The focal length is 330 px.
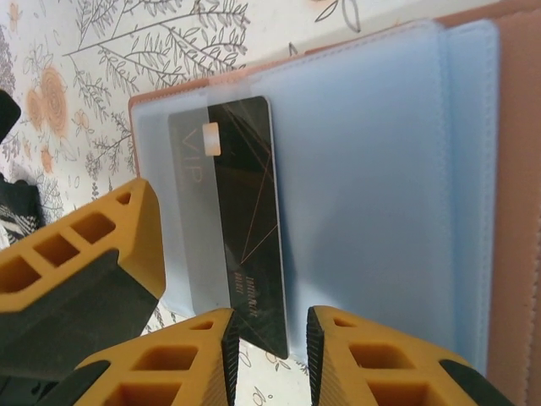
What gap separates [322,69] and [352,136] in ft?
0.070

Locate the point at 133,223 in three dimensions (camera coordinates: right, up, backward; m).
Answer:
(-0.042, -0.007, -0.102)

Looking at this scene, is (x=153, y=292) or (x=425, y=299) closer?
(x=425, y=299)

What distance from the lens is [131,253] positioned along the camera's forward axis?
9.4 centimetres

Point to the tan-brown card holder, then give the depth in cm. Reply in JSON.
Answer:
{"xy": [507, 168], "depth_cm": 7.0}

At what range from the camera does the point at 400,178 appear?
8.1cm

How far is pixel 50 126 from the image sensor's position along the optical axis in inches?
9.49

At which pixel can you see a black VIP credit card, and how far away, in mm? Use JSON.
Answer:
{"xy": [245, 246], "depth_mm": 122}

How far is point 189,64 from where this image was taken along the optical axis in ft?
0.431

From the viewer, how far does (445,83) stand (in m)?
0.071

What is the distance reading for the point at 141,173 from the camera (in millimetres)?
169

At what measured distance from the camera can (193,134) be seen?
0.428 ft

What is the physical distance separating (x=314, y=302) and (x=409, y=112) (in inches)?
2.57

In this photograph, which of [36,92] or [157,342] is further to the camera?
[36,92]

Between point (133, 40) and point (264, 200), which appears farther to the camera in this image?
point (133, 40)

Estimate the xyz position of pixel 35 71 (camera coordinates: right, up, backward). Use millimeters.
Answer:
(-170, 94, -238)

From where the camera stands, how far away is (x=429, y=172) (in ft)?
0.248

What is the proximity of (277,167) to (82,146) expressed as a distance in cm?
16.4

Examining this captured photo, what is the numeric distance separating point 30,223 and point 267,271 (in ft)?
0.870
